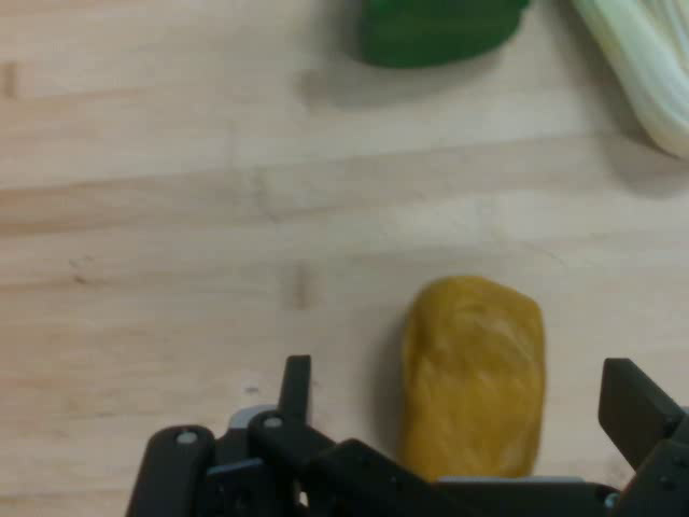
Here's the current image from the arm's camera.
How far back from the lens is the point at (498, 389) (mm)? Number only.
256
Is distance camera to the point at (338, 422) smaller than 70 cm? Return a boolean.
true
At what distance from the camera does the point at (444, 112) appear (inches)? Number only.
12.4
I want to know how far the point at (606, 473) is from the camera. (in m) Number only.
0.283
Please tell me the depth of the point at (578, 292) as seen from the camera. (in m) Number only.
0.295
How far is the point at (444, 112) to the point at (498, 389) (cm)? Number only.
13.6
